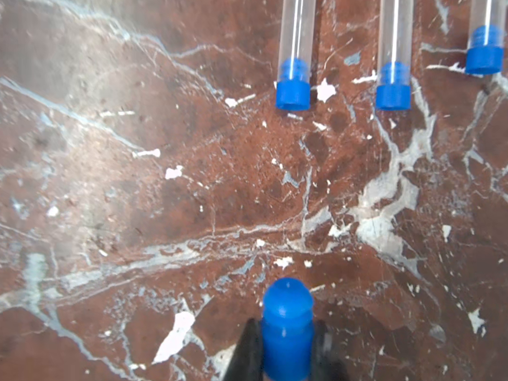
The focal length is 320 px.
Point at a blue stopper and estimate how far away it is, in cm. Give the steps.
Location: (285, 315)
Edge pixels: (262, 331), (313, 331)
Size in the image = 313 − 262 = 51 px
True size ≈ 1.4 cm
Distance = focal length × true size ÷ size in the image = 320 × 1.4 ÷ 51 = 8.8 cm
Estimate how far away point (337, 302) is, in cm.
16.6
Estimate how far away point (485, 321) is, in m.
0.18
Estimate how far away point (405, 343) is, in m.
0.17
